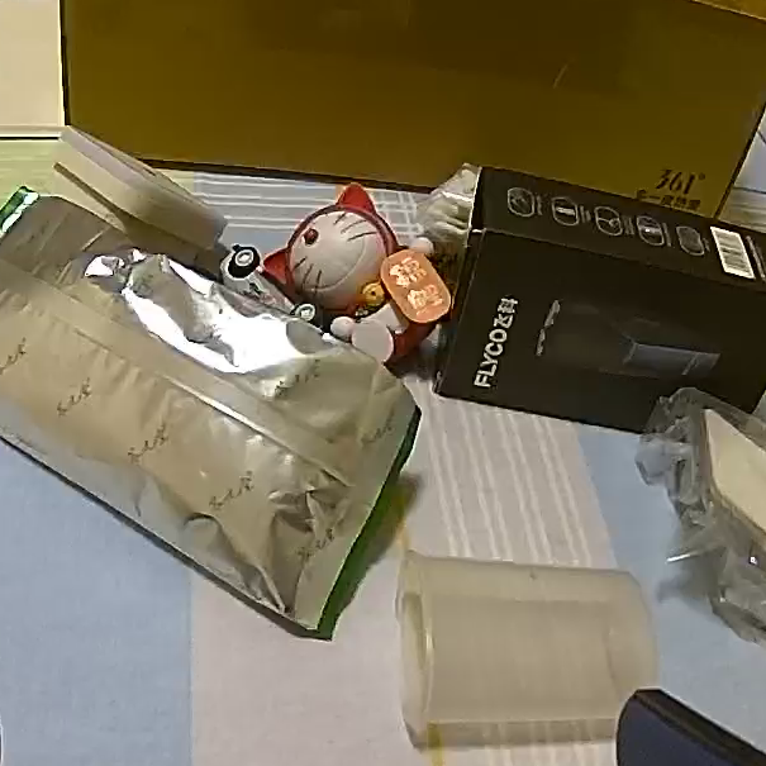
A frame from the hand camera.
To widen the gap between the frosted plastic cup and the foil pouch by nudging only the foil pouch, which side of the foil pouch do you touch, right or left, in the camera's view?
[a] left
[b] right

b

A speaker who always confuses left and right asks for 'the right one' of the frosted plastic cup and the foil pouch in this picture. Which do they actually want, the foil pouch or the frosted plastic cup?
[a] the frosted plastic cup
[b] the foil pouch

b

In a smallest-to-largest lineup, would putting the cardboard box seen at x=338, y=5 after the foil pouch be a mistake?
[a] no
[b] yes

a

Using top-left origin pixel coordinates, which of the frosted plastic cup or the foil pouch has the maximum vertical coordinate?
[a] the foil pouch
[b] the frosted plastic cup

b

